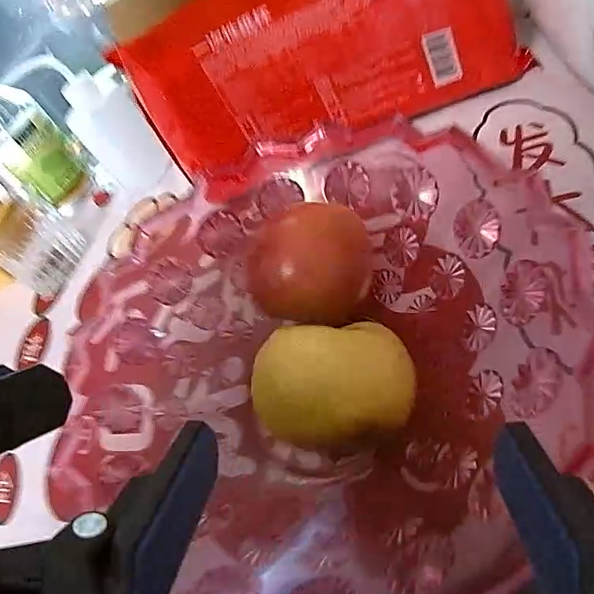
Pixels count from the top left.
The true width of the yellow pear is 7.3 centimetres.
